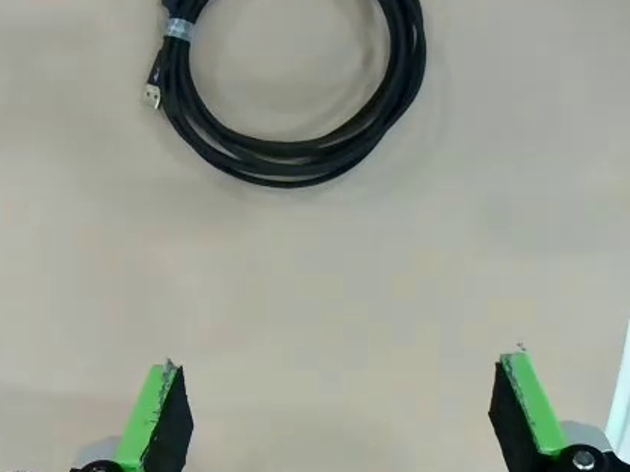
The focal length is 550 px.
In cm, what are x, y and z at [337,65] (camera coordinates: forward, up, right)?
(31.3, 10.0, 1.3)

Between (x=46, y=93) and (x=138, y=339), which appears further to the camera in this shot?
(x=138, y=339)

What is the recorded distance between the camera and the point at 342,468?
1.192ft

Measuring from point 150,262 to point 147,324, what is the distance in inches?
1.62

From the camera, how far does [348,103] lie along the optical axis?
1.041 ft

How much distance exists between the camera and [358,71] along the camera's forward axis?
1.030ft

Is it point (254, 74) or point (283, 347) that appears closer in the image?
point (254, 74)

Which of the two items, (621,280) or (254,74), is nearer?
(254,74)

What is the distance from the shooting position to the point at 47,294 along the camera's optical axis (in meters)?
0.33

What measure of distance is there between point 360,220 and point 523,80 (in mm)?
136

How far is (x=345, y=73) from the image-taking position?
31.4 cm

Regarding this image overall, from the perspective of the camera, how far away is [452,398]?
35.6 cm

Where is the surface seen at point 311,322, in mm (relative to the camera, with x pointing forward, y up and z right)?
(342, -55, -2)

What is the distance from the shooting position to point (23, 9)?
0.30 m

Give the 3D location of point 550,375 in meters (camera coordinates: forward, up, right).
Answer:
(0.357, -0.100, 0.167)

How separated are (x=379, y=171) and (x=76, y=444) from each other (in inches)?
11.27

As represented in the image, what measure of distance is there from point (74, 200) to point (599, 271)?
351 millimetres

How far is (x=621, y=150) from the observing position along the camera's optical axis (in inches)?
12.93

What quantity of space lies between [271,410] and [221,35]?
0.787 feet

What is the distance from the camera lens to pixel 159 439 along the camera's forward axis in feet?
0.37

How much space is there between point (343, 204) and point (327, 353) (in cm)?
9.6
